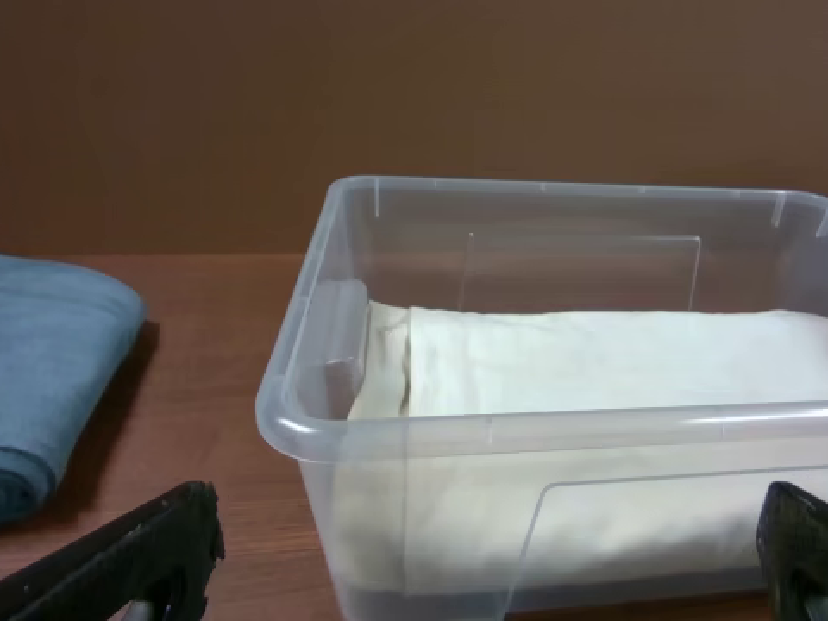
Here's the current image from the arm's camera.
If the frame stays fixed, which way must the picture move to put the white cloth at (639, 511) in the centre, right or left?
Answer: left
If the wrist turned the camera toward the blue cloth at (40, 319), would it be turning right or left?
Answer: left
